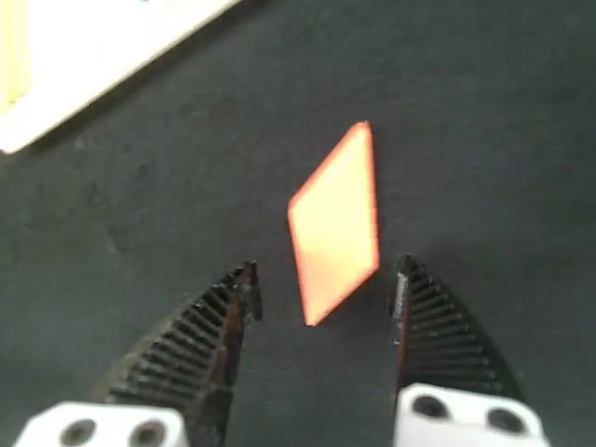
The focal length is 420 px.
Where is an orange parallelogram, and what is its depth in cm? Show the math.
Position in the image: (331, 211)
Opposite edges: (289, 226), (375, 221)
Span in the image = √((375 - 289)² + (226 - 221)²) = 86 px
Real span ≈ 2.9 cm
Distance from the camera = focal length × real span / span in the image = 420 × 2.9 / 86 = 14.2 cm
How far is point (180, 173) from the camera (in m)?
0.14
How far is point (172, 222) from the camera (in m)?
0.15
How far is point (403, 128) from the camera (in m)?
0.13
